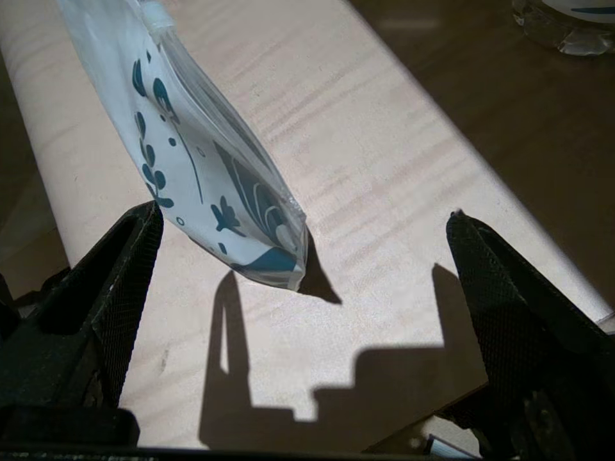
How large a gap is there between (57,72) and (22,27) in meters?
0.056

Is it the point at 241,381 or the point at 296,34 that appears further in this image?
the point at 296,34

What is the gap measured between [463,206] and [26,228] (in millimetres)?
1246

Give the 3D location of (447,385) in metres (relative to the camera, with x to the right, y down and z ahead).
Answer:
(0.054, 0.060, 0.164)

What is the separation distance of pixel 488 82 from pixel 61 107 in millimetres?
234

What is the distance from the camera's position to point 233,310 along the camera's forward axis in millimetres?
183

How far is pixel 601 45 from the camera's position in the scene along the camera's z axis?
189mm

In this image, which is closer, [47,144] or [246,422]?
[246,422]

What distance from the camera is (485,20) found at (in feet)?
0.700

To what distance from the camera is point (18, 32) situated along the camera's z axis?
0.859ft

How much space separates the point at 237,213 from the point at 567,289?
132 millimetres

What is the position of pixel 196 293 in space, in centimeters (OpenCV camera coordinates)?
(-5.1, 2.9, 18.8)

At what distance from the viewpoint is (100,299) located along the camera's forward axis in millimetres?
78

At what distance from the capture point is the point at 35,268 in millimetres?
1045

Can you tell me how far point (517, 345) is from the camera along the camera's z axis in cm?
8.9

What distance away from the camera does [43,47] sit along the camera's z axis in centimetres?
25.3

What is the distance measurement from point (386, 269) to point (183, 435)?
111 mm

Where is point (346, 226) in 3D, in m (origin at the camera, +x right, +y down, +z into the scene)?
(0.017, -0.002, 0.189)

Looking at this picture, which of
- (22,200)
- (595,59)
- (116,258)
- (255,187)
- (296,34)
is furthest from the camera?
(22,200)

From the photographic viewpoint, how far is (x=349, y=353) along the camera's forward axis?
172mm

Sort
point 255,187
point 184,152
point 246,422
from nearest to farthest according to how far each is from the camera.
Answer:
point 255,187, point 184,152, point 246,422

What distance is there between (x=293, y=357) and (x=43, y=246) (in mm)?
1140

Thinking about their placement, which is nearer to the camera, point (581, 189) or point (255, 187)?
point (255, 187)
